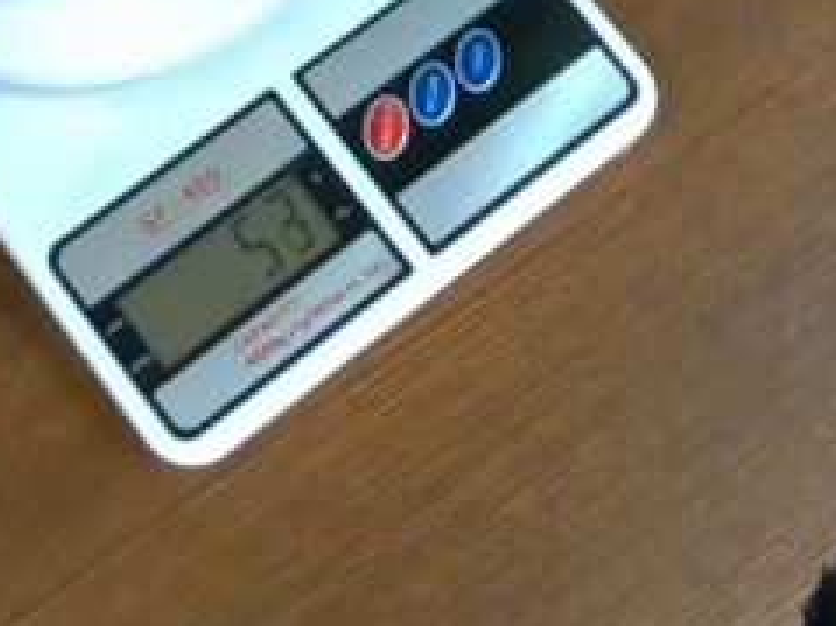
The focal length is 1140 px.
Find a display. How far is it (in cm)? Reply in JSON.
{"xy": [271, 239], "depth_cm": 27.1}
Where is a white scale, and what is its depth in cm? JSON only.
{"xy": [257, 124], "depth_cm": 27.6}
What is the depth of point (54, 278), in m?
0.268
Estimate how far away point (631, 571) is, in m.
0.265
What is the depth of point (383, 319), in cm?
27.0
